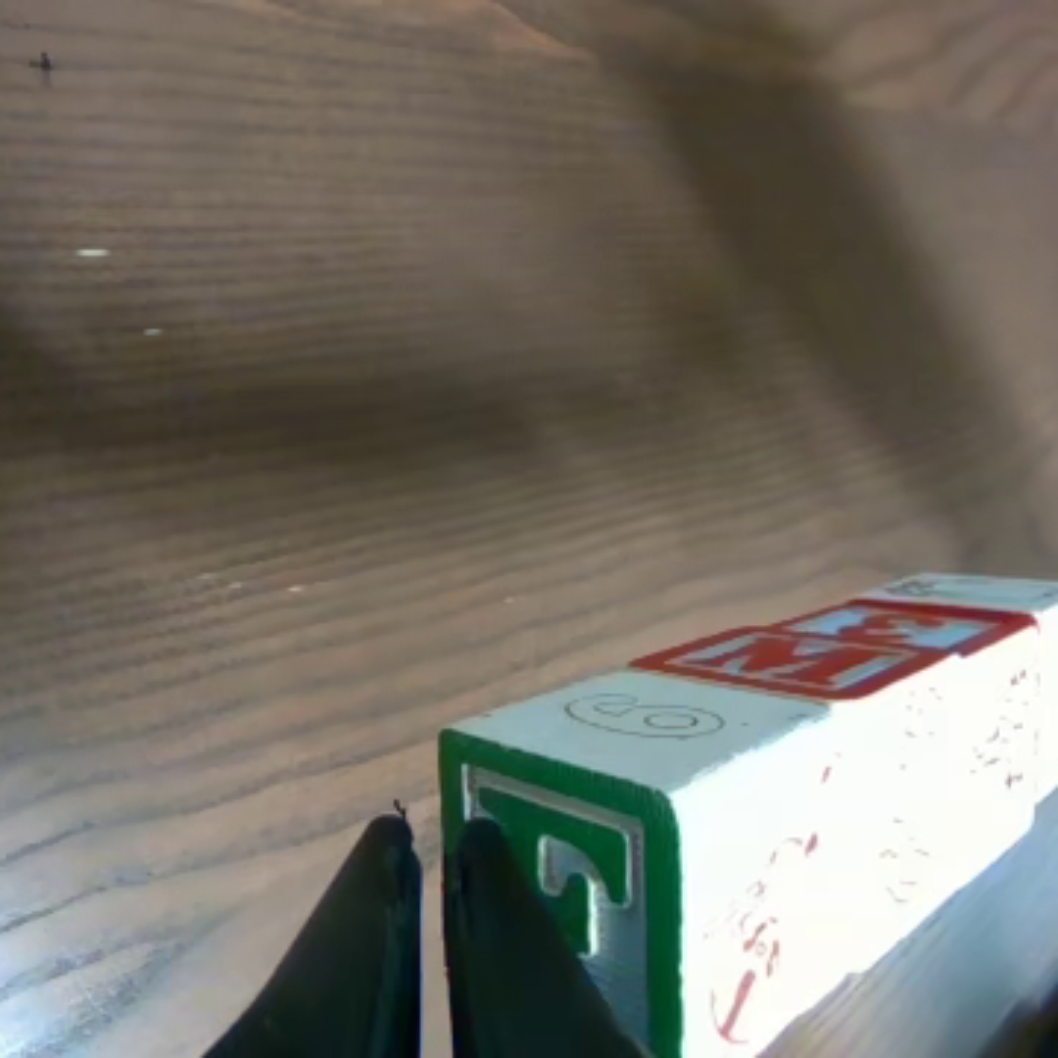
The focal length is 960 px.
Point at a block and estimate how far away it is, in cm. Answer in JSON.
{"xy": [753, 794], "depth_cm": 8.9}
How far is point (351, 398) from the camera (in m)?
0.21
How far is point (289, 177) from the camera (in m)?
0.21
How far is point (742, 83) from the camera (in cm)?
32.1
